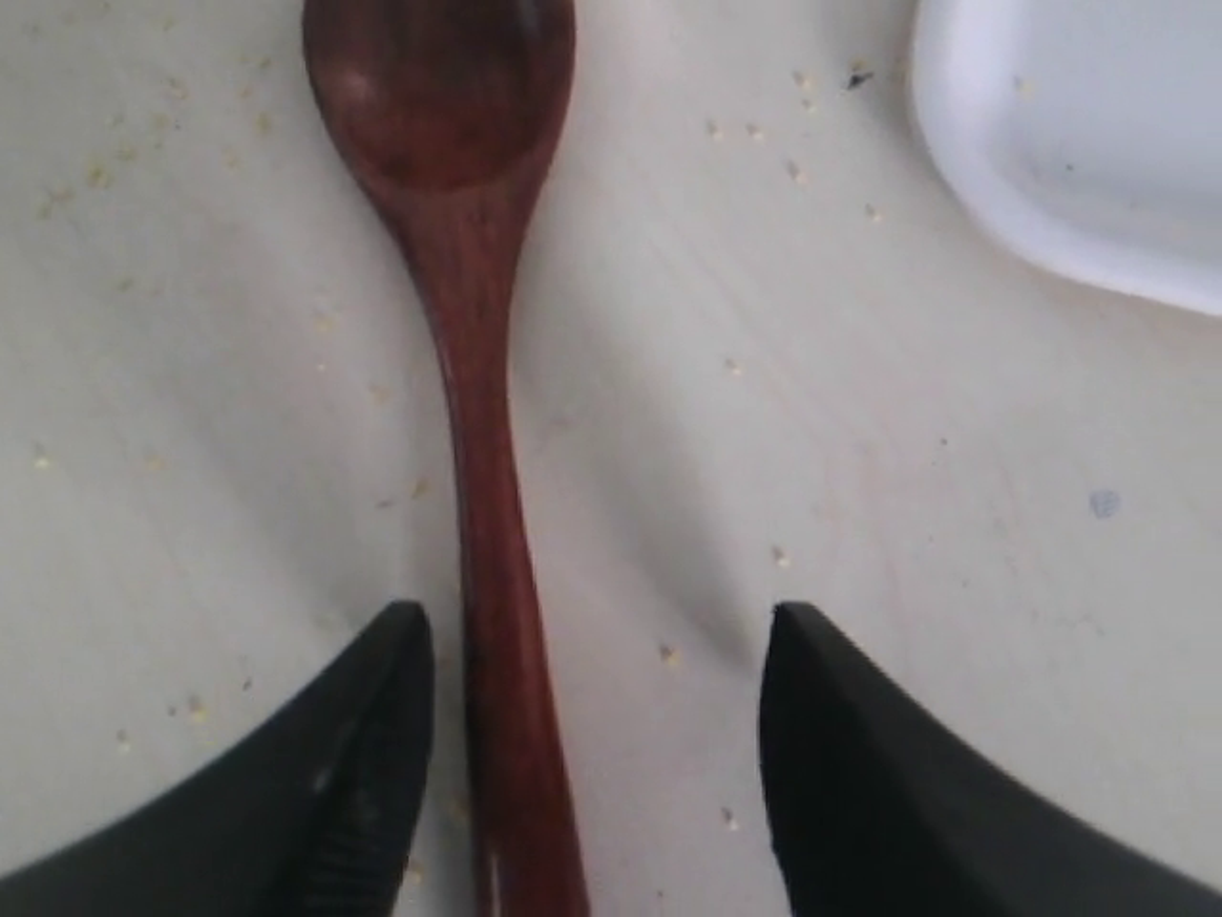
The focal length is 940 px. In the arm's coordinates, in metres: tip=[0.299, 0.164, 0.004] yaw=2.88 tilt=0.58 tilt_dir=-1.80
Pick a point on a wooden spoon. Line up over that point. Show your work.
Wooden spoon: pixel (478, 381)
Spot straight below the gripper: (602, 666)
Gap right in the image ≈ -0.019 m
Gap up in the image ≈ 0.039 m
Image right, in the arm's axes = (cos(yaw), sin(yaw)) = (cos(2.88), sin(2.88)) = (-0.966, 0.259)
Image up, in the arm's axes = (-sin(yaw), cos(yaw)) = (-0.259, -0.966)
Move = gap right × image right + gap up × image up = -0.019 × (-0.966, 0.259) + 0.039 × (-0.259, -0.966) = (0.008, -0.043) m
Target = tip + move = (0.299, 0.164) + (0.008, -0.043) = (0.307, 0.121) m
Length of the move = √(0.008² + (-0.043)²) = 0.044 m
Lined up before the move (within 0.02 m)? 0.044 ≥ 0.02, so no
